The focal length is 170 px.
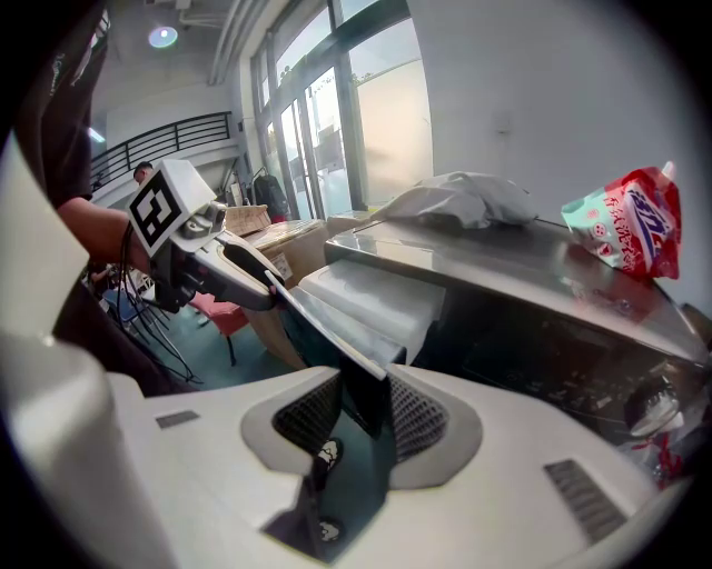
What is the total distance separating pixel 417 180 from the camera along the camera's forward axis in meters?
1.227

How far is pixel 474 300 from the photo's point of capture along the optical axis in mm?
125

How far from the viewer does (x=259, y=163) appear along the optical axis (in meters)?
2.686

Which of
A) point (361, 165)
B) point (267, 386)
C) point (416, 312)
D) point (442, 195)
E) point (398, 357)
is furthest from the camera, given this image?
point (361, 165)

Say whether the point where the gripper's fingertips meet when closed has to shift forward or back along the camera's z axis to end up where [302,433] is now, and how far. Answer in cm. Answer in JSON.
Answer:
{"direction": "back", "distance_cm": 4.2}

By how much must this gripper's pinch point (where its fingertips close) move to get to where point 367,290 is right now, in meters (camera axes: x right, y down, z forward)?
(0.011, -0.045, 0.058)

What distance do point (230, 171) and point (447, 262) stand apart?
17.847 feet

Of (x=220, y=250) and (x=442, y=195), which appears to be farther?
(x=442, y=195)

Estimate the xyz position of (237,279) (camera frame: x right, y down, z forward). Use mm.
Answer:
(-127, -4, 146)

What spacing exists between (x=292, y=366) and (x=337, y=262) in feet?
3.234

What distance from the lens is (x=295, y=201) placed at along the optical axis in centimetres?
250.5

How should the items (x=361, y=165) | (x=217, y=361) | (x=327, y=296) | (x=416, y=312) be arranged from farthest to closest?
(x=361, y=165) → (x=217, y=361) → (x=327, y=296) → (x=416, y=312)

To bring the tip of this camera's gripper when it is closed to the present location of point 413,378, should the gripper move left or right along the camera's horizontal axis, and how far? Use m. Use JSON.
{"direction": "right", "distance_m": 0.034}

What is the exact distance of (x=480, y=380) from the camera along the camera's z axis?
0.461 feet

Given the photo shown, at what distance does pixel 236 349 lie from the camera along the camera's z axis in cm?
107.9

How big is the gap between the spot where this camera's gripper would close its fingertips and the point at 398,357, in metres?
0.033

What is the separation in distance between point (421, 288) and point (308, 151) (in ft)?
8.168

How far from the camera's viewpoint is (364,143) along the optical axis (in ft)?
4.426

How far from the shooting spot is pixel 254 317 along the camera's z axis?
819 millimetres

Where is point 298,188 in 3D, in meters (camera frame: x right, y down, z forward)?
(-1.011, -1.476, 2.312)

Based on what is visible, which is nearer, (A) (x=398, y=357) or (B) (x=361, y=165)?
(A) (x=398, y=357)

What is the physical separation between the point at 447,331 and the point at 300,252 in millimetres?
595

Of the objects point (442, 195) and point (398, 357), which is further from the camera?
point (442, 195)

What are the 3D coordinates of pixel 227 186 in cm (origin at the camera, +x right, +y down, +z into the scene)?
(-365.9, -260.9, 339.9)

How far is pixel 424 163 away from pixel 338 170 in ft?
3.281

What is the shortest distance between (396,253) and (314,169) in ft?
7.683

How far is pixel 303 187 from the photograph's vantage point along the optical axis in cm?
221.9
